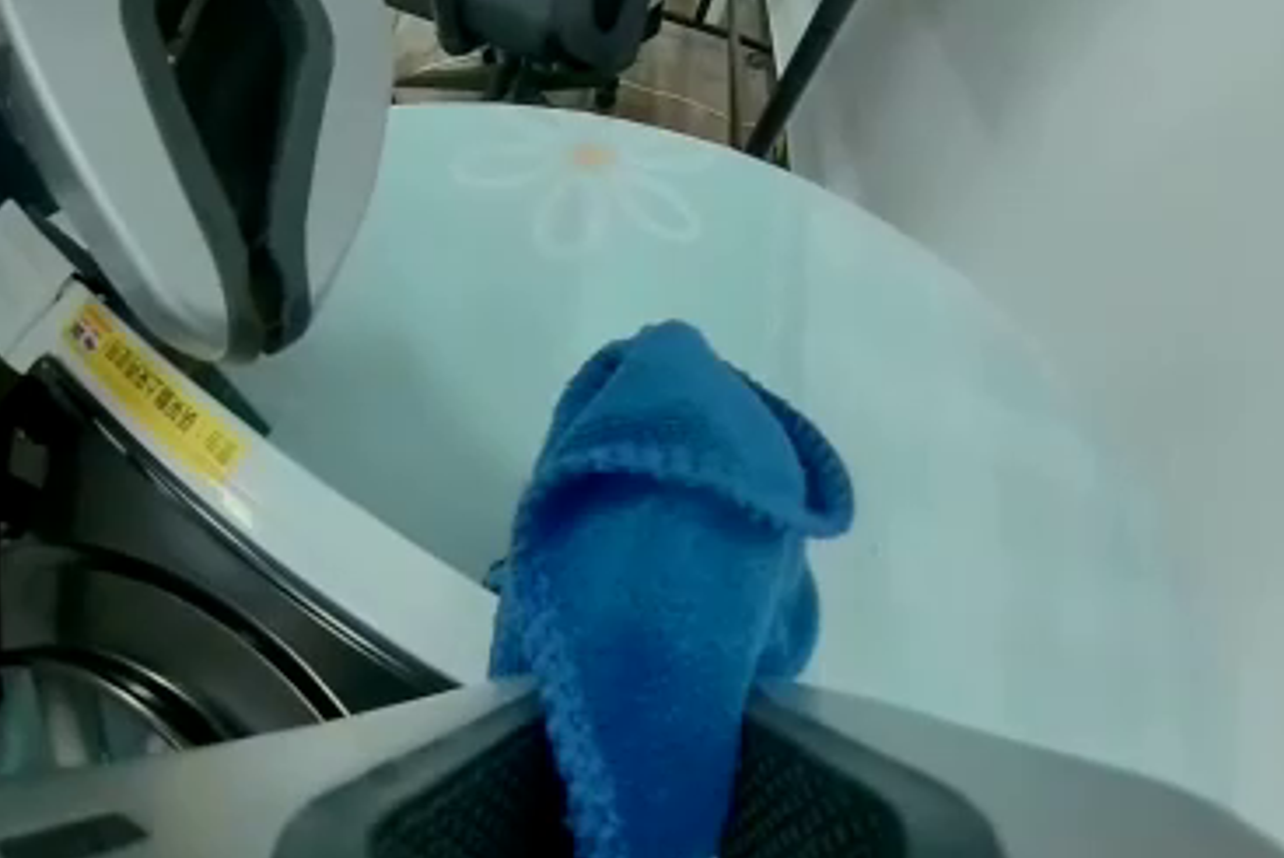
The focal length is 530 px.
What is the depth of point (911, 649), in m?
0.22
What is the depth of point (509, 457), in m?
0.21
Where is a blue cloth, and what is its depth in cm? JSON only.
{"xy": [652, 579], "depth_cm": 8.3}
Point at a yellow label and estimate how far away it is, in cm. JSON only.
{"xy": [194, 436], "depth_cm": 10.7}
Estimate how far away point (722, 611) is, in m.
0.08
